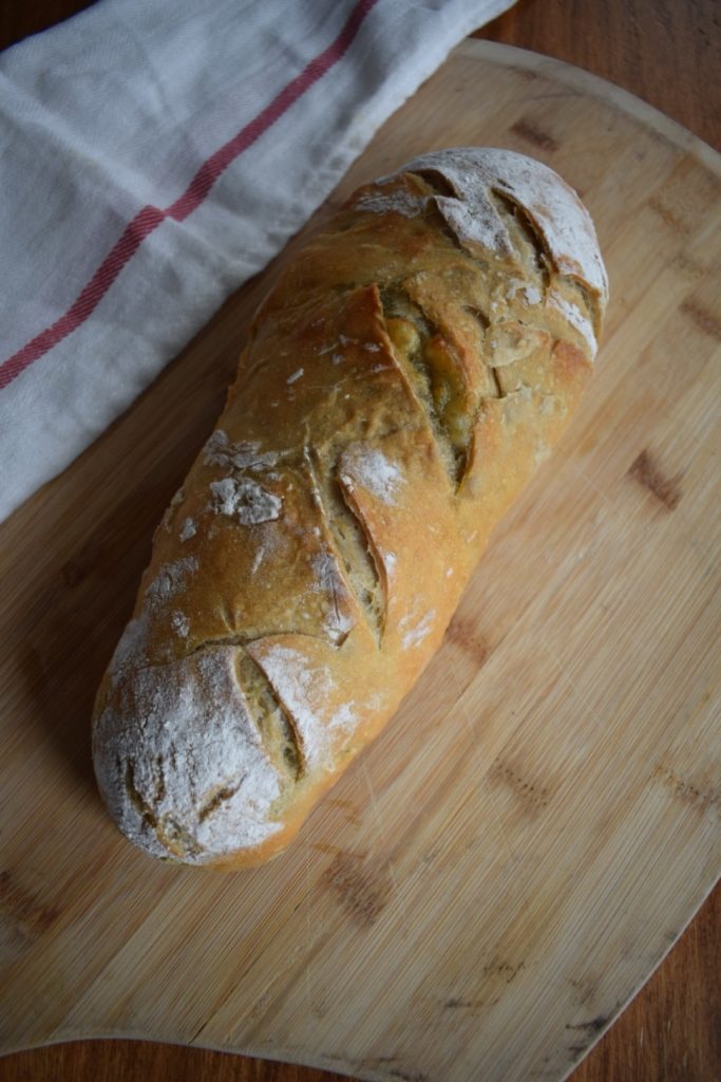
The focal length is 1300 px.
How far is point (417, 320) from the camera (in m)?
0.471
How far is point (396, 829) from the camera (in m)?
0.497
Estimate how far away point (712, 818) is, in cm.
49.7
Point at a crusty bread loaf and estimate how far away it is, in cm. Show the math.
Location: (347, 500)
Edge pixels: (152, 852), (526, 160)
Apparent size = √((526 - 152)² + (852 - 160)²) = 787 px
Actual size ≈ 27.5 cm
Depth = focal length · actual size / apparent size = 1300 · 27.5 / 787 = 45.4 cm
